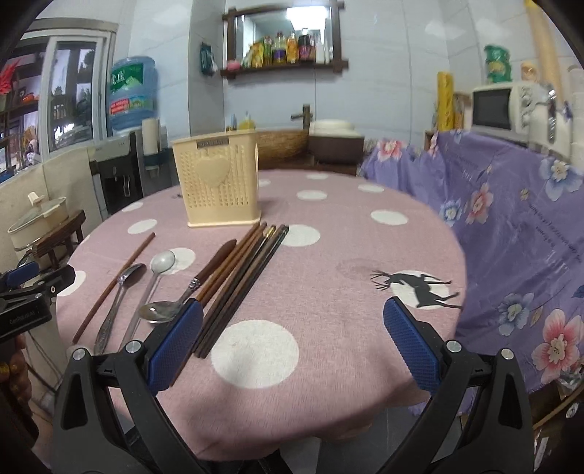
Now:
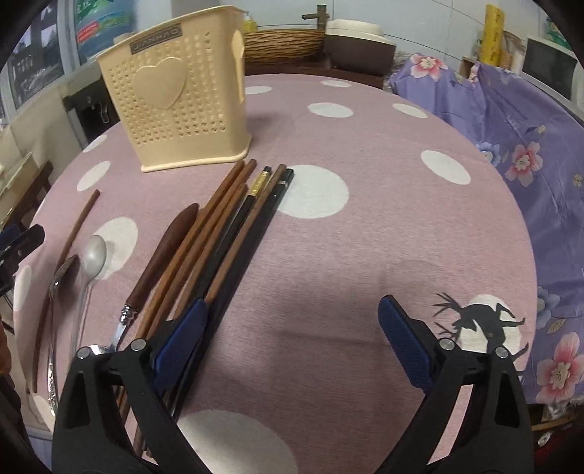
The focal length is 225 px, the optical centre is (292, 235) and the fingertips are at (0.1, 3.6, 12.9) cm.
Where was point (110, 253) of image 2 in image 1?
[176, 261]
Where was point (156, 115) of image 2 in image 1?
[207, 190]
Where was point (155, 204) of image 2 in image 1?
[205, 241]
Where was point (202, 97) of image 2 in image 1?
[237, 182]
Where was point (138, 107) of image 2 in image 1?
[196, 182]
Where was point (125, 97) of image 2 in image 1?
[188, 174]
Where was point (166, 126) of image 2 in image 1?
[212, 198]
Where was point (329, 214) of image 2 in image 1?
[309, 244]
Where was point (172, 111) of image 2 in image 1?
[218, 189]
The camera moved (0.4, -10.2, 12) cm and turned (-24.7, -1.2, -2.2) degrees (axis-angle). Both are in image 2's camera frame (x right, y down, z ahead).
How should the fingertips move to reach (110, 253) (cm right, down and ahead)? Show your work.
Same point in image 1: (176, 261)
Lens distortion: noticeable, but triangulation still works here
Corrected for the turn = (176, 261) rotated by (24.7, 1.2, 2.2) degrees = (177, 157)
Disparity in y = 157 - 253 = -96 px
Pixels from centre = 157 - 235 = -78 px
Depth = (focal length * move down - pixels from centre * move ahead) / disparity = (225 * (-10.2) - (-78) * 12) / (-96) = (-2295 - (-936)) / (-96) = -1359 / (-96) = 14.2 cm
Right of the camera: about -15.2 cm
Down from the camera: about 1.5 cm
Offset = (right, down, depth) - fingertips = (-15.2, 1.5, 14.2) - (0.1, 3.6, 12.9) = (-15.3, -2.1, 1.3) cm
If I closed now, would that point be between the fingertips? no
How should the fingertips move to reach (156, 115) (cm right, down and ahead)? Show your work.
Same point in image 1: (207, 190)
Lens distortion: too large to triangulate
Estimated depth: about 16.5 cm
Right of the camera: about -13.1 cm
Down from the camera: about -11.6 cm
Offset = (right, down, depth) - fingertips = (-13.1, -11.6, 16.5) - (0.1, 3.6, 12.9) = (-13.2, -15.2, 3.6) cm
If I closed now, would that point be between the fingertips? no
